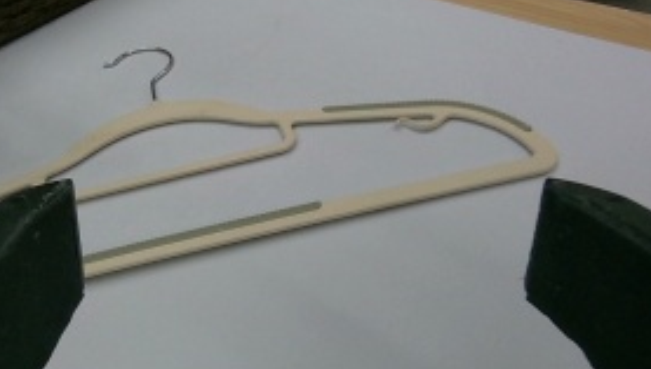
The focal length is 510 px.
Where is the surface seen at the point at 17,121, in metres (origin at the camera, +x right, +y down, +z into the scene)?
(-0.207, -0.043, 0.318)

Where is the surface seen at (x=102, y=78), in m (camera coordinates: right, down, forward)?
(-0.163, -0.077, 0.352)

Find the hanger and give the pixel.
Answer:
(254, 229)

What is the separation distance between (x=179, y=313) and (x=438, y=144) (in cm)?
17.0

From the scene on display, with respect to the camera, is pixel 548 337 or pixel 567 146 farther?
pixel 567 146

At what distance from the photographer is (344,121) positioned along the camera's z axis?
0.316 m

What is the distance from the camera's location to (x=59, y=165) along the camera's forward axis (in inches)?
11.23

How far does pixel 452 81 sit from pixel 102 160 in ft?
0.747

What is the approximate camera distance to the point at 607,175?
28.4 centimetres

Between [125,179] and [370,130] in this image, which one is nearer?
[125,179]

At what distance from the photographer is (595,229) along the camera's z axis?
0.284 ft

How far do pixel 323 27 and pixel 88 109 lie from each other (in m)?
0.187

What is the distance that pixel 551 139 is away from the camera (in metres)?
0.303

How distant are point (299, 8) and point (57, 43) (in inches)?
7.92

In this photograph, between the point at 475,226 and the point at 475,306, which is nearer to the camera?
the point at 475,306

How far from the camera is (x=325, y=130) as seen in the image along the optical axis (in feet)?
1.019

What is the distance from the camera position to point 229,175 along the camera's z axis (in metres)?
0.283

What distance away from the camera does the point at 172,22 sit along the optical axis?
0.407 m
